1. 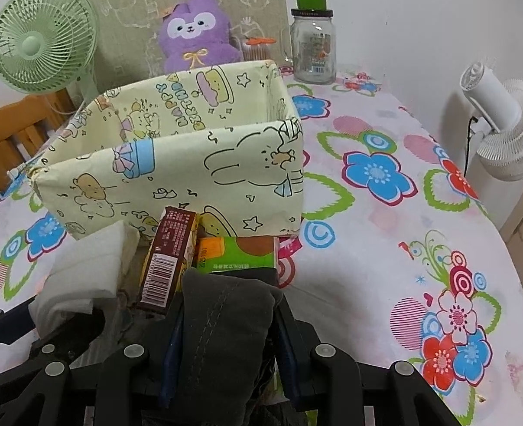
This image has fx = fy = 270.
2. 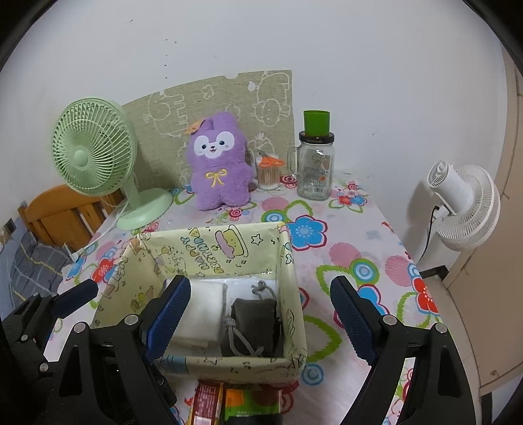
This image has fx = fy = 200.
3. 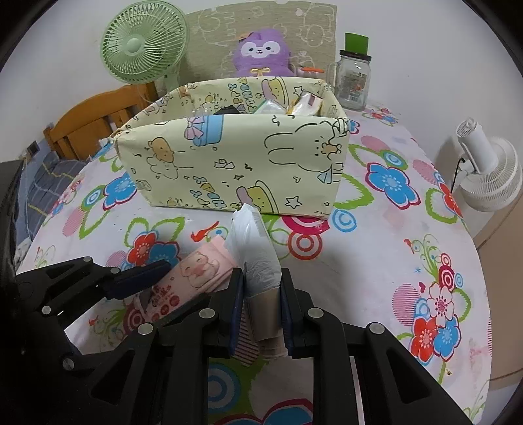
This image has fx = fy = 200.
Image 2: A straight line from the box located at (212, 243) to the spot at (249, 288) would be 7.6 cm long.
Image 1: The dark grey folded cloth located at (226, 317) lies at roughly 9.1 cm from the camera.
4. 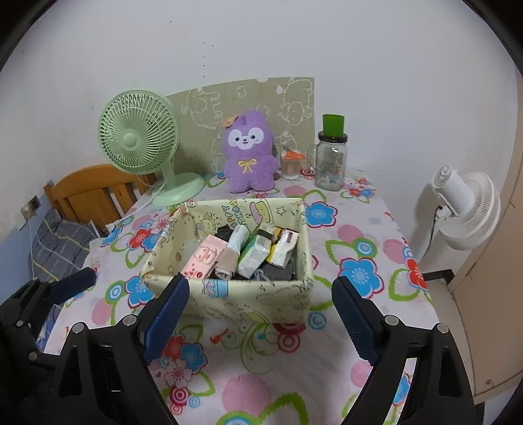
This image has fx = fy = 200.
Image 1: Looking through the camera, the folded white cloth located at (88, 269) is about 12.0 cm away.
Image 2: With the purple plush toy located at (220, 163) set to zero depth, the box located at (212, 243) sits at -16.1 cm.
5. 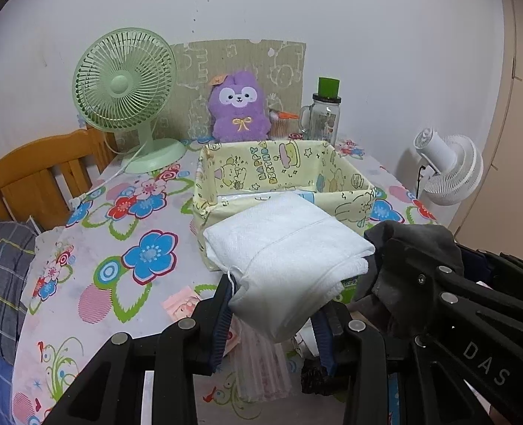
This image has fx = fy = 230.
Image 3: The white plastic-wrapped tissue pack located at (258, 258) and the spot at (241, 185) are 7.0 cm apart.
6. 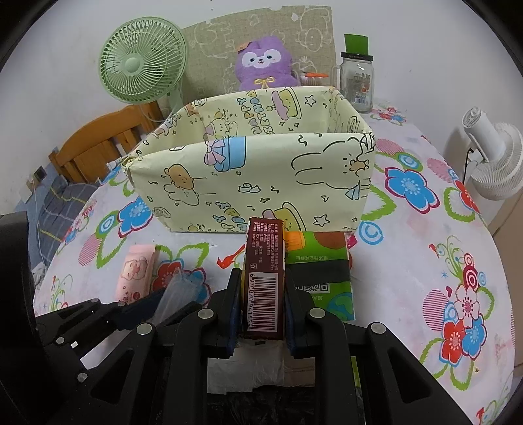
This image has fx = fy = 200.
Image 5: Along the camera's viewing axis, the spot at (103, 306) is 21.0 cm out.
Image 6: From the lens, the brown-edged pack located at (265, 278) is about 9.8 cm away.
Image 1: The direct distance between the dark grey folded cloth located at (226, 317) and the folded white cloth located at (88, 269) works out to 8.6 cm.
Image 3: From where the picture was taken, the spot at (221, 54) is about 40.7 cm away.
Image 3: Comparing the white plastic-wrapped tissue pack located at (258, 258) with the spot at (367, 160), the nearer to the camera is the white plastic-wrapped tissue pack located at (258, 258).
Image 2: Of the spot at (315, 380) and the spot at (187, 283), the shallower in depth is the spot at (187, 283).
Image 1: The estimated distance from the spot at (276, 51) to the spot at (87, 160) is 41.8 cm.
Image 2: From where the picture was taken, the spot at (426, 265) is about 85.8 cm away.
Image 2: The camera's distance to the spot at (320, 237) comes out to 33.1 cm.
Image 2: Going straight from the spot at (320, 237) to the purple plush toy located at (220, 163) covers 24.3 cm.
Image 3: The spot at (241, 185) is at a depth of 15.8 cm.
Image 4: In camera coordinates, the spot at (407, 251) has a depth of 30.2 cm.
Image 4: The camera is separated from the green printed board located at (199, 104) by 49.6 cm.
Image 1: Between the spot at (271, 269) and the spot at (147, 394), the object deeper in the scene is the spot at (271, 269).
